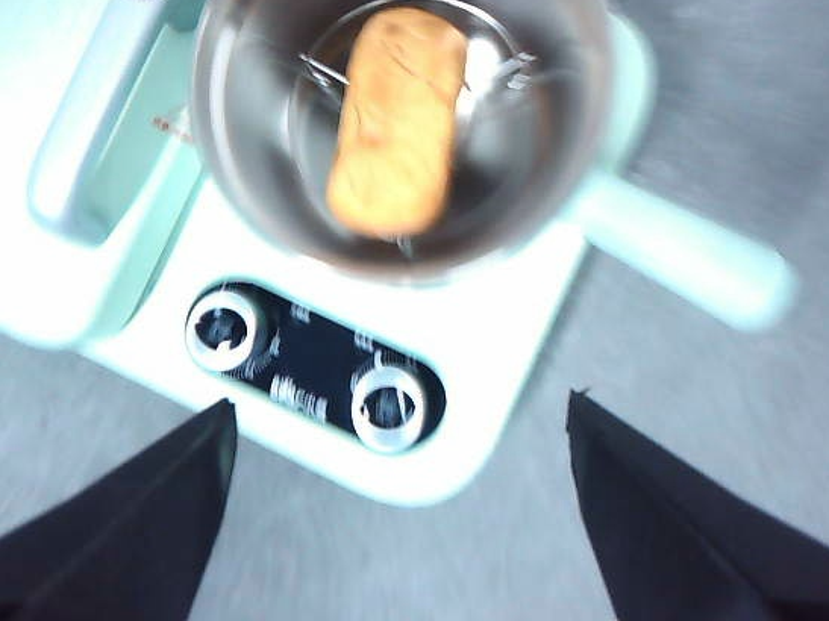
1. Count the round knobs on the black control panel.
There are two round knobs on the panel.
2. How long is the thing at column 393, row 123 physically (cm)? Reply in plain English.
Estimated 8.8cm.
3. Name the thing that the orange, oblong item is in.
The metal pot.
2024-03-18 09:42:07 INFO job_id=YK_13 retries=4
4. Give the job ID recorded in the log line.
YK_13
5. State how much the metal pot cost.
The photo can't tell me what the pot cost.
